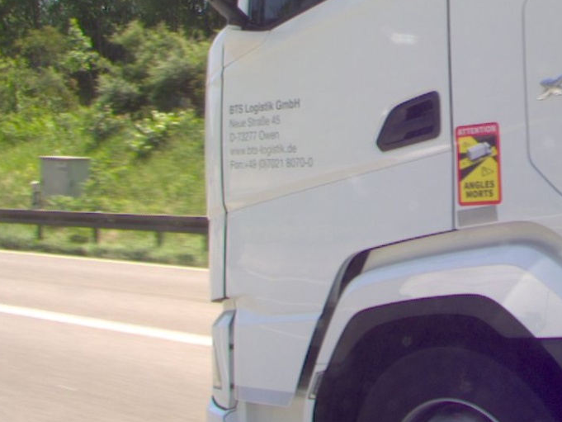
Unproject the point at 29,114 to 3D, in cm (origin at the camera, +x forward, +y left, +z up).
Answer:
(3476, 944, 369)

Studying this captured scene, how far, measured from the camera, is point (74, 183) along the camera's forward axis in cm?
2234

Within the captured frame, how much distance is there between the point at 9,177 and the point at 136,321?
17.2 metres

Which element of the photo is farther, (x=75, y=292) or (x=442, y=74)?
(x=75, y=292)

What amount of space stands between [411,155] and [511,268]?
0.51 m

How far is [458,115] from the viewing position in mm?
2560

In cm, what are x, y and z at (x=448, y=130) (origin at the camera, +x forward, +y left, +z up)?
(261, -55, 25)

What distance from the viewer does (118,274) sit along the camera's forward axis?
1299cm

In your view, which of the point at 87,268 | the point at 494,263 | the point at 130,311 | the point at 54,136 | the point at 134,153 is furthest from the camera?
the point at 54,136

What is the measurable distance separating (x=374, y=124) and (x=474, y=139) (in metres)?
0.43

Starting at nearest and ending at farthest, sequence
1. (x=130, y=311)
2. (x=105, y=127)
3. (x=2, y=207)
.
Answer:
(x=130, y=311), (x=2, y=207), (x=105, y=127)

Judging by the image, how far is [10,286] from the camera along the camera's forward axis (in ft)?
39.4

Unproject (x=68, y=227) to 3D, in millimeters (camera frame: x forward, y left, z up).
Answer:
(20932, 4799, -346)

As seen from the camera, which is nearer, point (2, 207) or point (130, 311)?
point (130, 311)

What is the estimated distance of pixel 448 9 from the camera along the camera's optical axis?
259 cm

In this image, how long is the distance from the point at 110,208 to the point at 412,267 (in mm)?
17953

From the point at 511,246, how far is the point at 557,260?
0.49ft

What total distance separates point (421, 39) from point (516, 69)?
40 centimetres

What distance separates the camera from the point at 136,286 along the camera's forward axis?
38.0 ft

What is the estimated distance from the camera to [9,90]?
38188 mm

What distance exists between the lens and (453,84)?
257 cm

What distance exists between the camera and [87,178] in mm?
22567

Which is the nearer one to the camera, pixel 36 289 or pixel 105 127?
pixel 36 289
